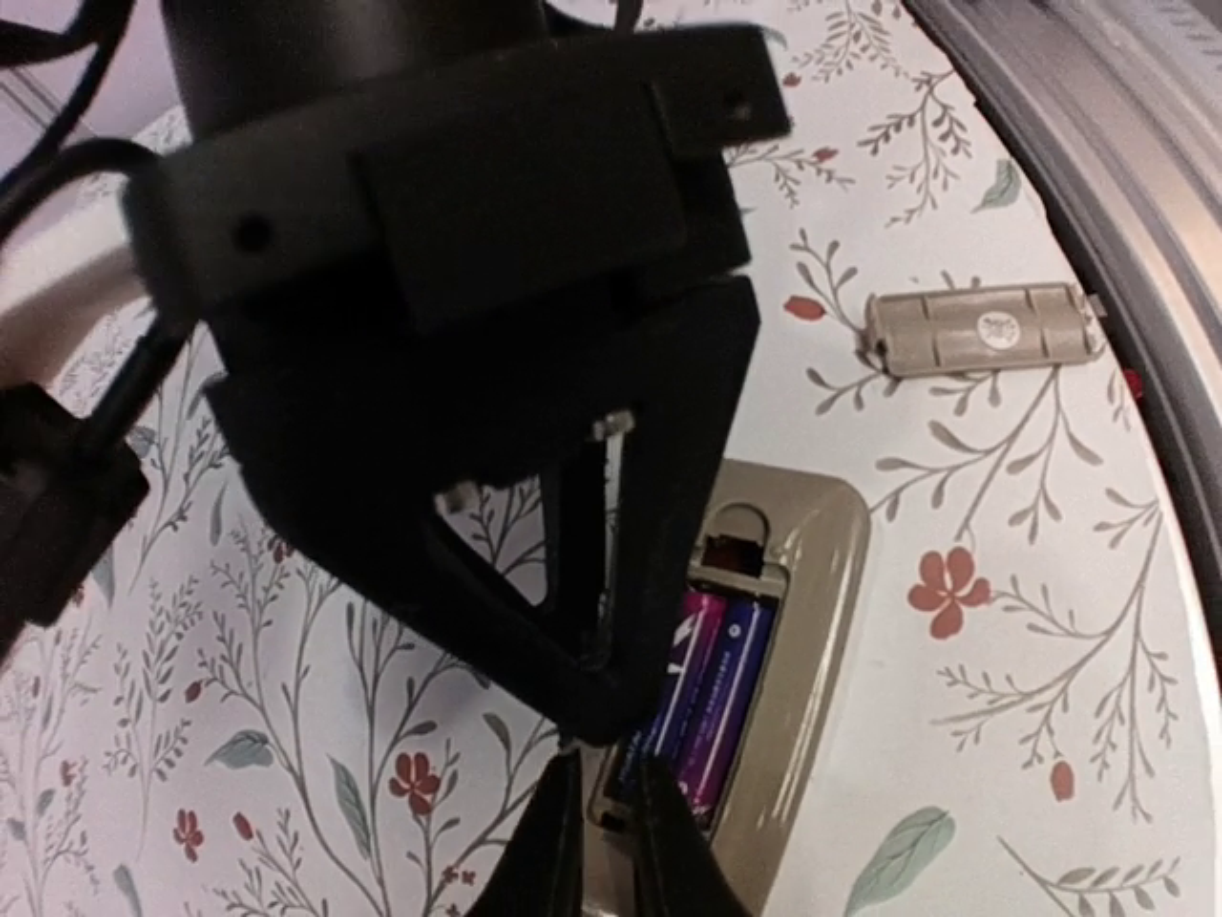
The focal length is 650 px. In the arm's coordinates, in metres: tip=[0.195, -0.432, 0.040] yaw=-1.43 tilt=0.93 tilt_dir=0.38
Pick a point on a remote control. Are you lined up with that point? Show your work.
Remote control: at (812, 631)
Going straight down, the gripper lands at: (636, 774)
Error right in the image: about 0.034 m
Error up in the image: about 0.025 m
Image right, in the arm's axes = (cos(yaw), sin(yaw)) = (cos(-1.43), sin(-1.43)) = (0.140, -0.990)
Image up, in the arm's axes = (-sin(yaw), cos(yaw)) = (0.990, 0.140)
Move = error right * image right + error up * image up = 0.034 * (0.140, -0.990) + 0.025 * (0.990, 0.140) = (0.030, -0.030) m
Goal = tip + move = (0.195, -0.432) + (0.030, -0.030) = (0.225, -0.462) m
Distance to move = sqrt(0.030^2 + (-0.030)^2) = 0.042 m
Lined up (within 0.02 m)? 0.042 >= 0.02, so no
